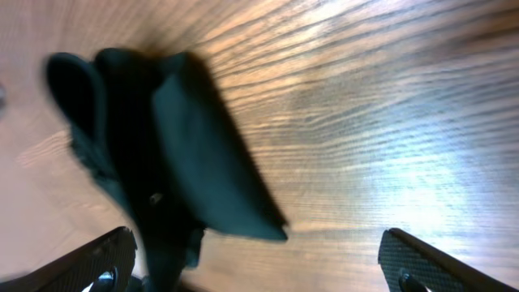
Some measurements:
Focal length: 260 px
Input: Compared with the jaws, is the dark fabric at (159, 148) on the left or the right?
Output: left
Input: Tell me how much farther the gripper must advance to line up with the dark fabric at (159, 148). In cm, please. Roughly is fine. Just the number.
Output: 13
